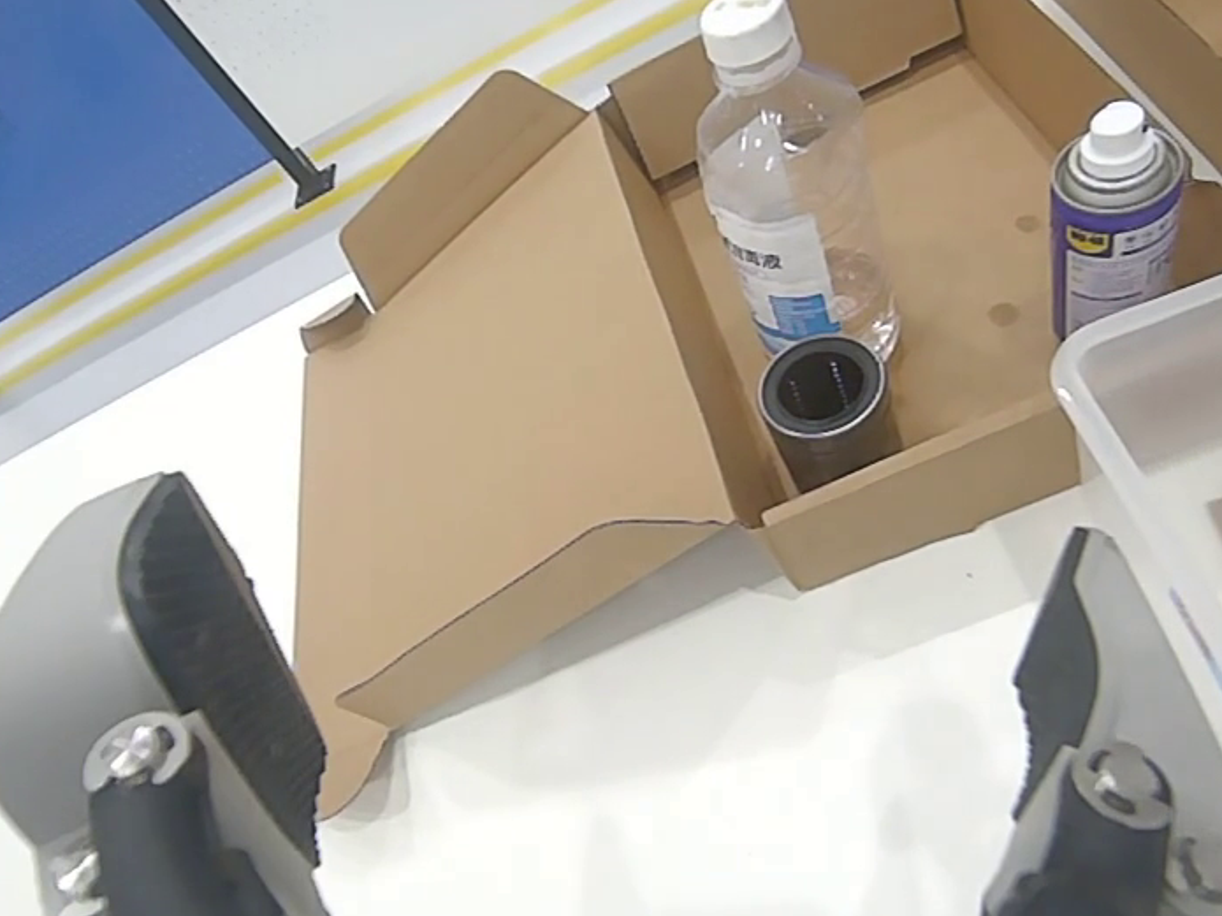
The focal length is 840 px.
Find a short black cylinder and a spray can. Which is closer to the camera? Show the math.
Short black cylinder: at (829, 414), depth ≈ 35.2 cm
Spray can: at (1117, 189), depth ≈ 28.8 cm
Compare the depths: 28.8 < 35.2
Closer: spray can
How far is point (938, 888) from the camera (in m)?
0.294
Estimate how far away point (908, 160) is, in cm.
46.8
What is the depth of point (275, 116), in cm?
240.3
